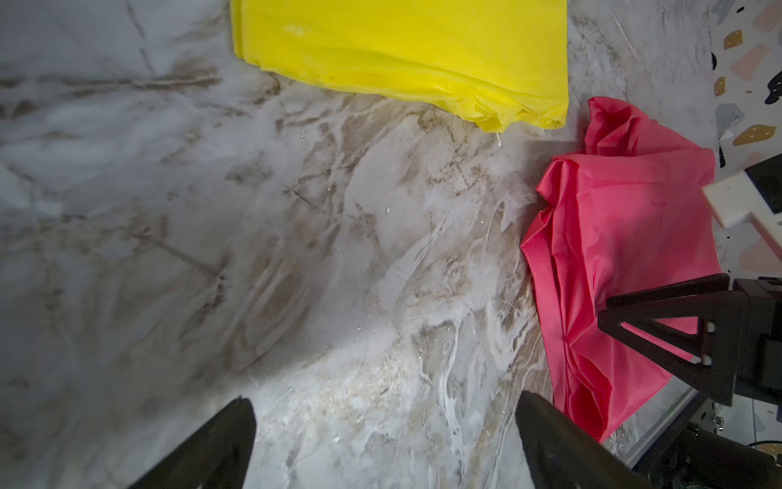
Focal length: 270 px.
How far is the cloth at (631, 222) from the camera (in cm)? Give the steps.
Real size ≈ 24.4 cm
Edge pixels: (553, 386), (675, 133)
Size in pixels = sqrt((675 - 553)^2 + (386 - 133)^2) = 281 px
Distance = focal length * real size / size in pixels = 270 * 24.4 / 281 = 23.4 cm
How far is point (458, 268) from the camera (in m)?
0.184
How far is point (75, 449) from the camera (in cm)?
10.1
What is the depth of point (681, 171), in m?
0.235
